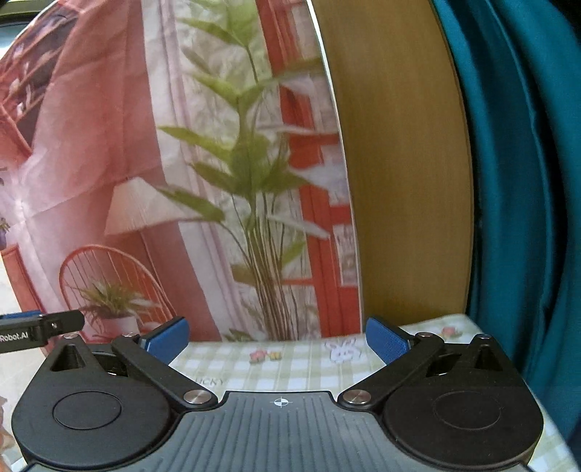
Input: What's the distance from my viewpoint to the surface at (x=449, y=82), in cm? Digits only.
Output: 42.5
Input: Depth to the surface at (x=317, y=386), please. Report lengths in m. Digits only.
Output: 0.503
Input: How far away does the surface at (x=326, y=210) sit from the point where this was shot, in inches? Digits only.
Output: 22.9
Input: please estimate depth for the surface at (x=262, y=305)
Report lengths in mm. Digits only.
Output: 694
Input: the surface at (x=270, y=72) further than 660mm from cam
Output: No
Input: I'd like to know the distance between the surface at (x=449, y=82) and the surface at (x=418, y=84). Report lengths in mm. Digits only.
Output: 82
